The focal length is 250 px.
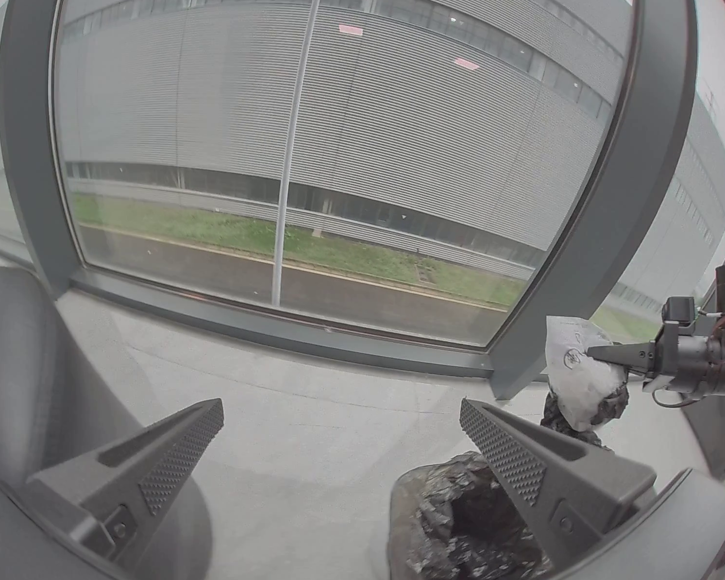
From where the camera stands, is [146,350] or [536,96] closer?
[536,96]

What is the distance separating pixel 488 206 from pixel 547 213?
14.8 cm

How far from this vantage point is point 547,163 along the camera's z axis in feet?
1.334

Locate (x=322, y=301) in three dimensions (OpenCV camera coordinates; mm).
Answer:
(-99, 29, 630)

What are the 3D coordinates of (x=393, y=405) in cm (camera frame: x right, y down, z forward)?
(7.9, 28.1, 58.9)

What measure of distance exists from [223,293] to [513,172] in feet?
2.377

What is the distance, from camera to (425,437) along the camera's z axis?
54.3 centimetres

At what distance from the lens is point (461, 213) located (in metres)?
0.475

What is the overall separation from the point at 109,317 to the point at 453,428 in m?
0.961

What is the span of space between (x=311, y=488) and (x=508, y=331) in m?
0.623

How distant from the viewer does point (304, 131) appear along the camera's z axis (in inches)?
14.80

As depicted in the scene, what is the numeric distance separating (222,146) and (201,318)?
16.15 inches

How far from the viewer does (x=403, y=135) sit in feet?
1.256

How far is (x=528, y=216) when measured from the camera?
47.6 cm

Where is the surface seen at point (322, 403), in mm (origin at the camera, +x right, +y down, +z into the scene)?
(-88, 260, 543)

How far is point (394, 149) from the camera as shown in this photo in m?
0.398

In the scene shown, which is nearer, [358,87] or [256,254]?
[358,87]

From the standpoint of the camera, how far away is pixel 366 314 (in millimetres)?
659

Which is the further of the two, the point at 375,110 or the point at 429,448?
the point at 429,448

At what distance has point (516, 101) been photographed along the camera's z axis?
348 mm

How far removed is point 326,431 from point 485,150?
635 millimetres
